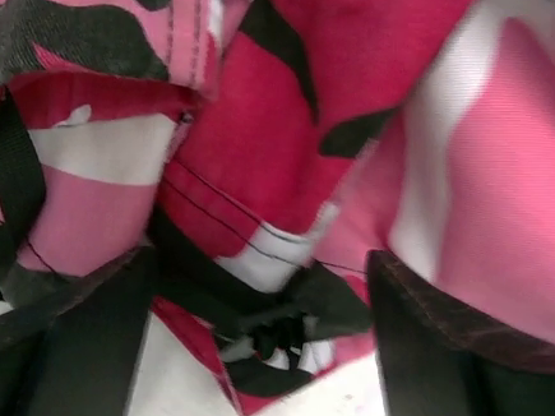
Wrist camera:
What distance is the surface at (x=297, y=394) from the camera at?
0.243m or so.

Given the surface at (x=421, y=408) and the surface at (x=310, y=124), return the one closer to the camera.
That's the surface at (x=421, y=408).

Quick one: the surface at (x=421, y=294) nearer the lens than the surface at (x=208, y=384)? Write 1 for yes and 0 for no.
1

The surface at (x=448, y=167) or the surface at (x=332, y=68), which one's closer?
It looks like the surface at (x=332, y=68) is nearer.

